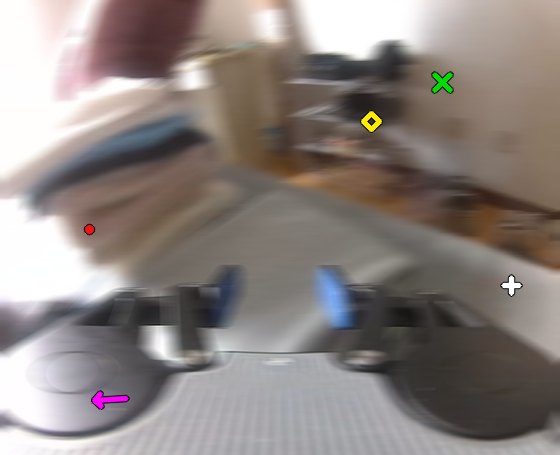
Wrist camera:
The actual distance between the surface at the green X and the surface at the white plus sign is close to 1108 millimeters.
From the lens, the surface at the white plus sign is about 194 millimeters away.
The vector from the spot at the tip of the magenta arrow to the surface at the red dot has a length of 229 millimeters.
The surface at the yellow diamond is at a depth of 1107 millimeters.
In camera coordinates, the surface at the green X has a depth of 961 millimeters.
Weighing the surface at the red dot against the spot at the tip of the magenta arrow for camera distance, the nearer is the spot at the tip of the magenta arrow.
